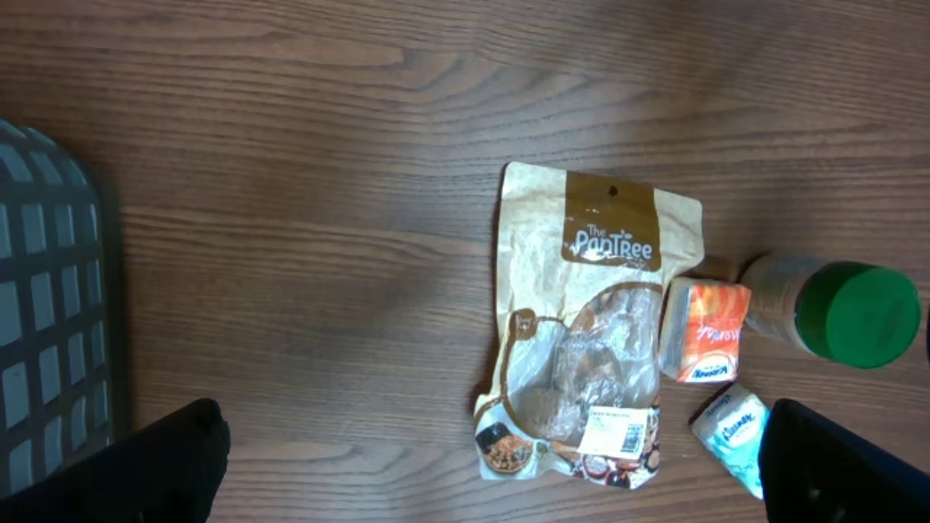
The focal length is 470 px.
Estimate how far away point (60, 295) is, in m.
0.237
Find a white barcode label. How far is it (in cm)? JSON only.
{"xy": [615, 429], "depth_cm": 33.6}
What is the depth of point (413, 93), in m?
0.320
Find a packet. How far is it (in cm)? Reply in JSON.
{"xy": [599, 233], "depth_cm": 32.0}
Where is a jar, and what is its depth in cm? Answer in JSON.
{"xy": [831, 305], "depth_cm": 28.6}
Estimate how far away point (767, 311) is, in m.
0.331
